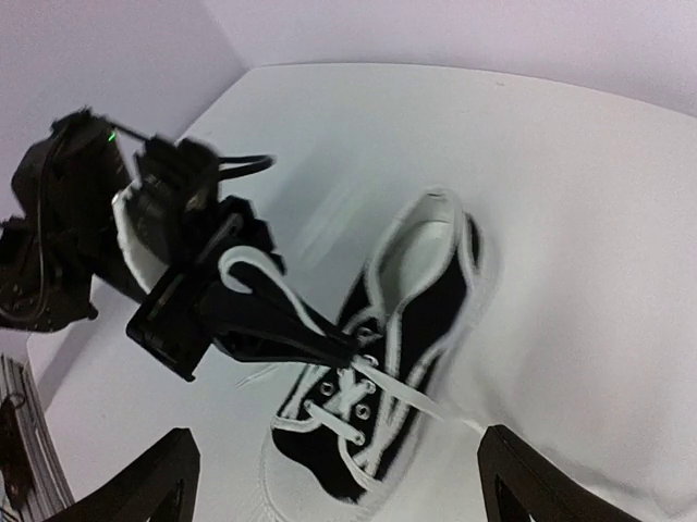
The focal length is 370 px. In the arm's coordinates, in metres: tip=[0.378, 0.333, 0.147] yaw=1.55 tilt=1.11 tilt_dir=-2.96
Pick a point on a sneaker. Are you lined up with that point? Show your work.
Sneaker: pixel (342, 440)
Where the gripper would land if lowered vertically: (430, 469)
Error right in the picture ≈ -0.040 m
Error up in the picture ≈ 0.018 m
Picture right, in the arm's axes = (cos(yaw), sin(yaw)) = (cos(1.55), sin(1.55)) = (0.021, 1.000)
Picture up, in the arm's axes = (-sin(yaw), cos(yaw)) = (-1.000, 0.021)
Move = error right * picture right + error up * picture up = -0.040 * (0.021, 1.000) + 0.018 * (-1.000, 0.021) = (-0.019, -0.040) m
Target = tip + move = (0.378, 0.333) + (-0.019, -0.040) = (0.359, 0.293) m
Length of the move = sqrt((-0.019)^2 + (-0.040)^2) = 0.044 m
Lined up (within 0.02 m)? 0.044 >= 0.02, so no
